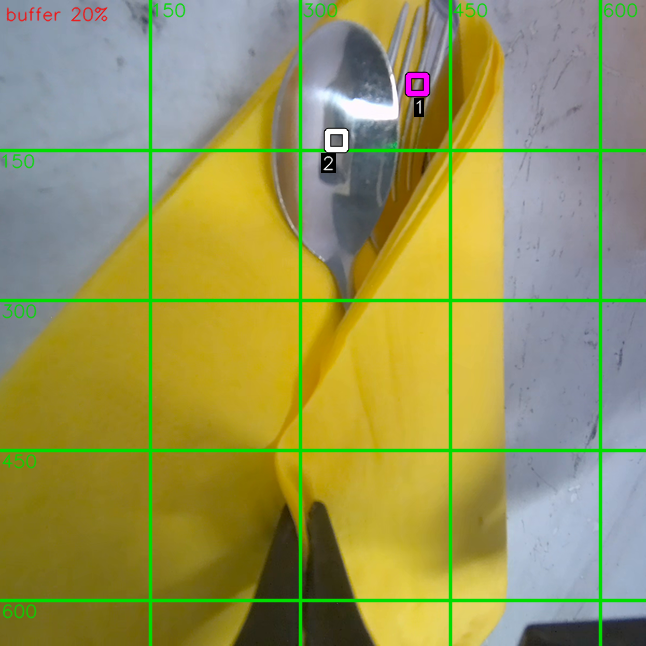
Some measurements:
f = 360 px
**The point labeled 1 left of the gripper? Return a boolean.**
False

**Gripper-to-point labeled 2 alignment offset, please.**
Right by 0.8 cm and up by 8.4 cm

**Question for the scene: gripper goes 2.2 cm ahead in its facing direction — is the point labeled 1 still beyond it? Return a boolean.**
True

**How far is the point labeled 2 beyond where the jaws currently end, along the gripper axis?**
Approx. 2.7 cm

